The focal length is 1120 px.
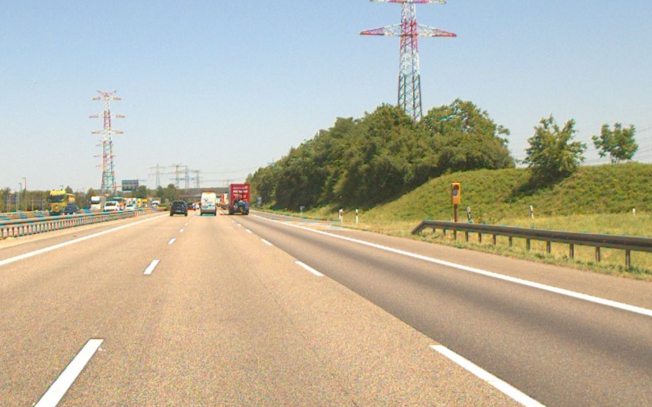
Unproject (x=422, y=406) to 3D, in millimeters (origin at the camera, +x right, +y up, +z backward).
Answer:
(725, -1476, -8578)

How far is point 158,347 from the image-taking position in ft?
38.4

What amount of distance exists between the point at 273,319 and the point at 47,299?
4394 mm

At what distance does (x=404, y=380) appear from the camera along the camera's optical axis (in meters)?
9.83

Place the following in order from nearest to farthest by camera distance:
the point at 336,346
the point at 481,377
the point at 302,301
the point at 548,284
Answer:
1. the point at 481,377
2. the point at 336,346
3. the point at 302,301
4. the point at 548,284

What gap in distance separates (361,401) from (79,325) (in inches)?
233

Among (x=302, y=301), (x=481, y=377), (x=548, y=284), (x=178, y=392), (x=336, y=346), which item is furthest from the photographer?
(x=548, y=284)

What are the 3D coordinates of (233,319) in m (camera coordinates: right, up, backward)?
(-1.23, -1.46, -14.70)

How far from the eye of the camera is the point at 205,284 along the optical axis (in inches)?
806

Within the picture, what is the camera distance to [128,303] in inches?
659

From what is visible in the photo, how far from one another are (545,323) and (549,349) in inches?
102

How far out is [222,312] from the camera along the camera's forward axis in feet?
51.3

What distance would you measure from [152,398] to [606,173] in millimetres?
74312

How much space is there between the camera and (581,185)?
80177 mm

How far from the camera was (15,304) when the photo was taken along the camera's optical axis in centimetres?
1617

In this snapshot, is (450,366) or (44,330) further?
(44,330)

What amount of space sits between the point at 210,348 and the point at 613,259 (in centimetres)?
1972

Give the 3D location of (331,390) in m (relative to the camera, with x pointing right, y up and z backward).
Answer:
(0.04, -1.46, -9.15)

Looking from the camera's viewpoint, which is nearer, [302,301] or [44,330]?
[44,330]

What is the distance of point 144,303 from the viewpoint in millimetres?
16741

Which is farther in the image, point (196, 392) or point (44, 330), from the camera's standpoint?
point (44, 330)

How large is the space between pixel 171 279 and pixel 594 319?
378 inches

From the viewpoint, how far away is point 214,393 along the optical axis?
8.95 meters
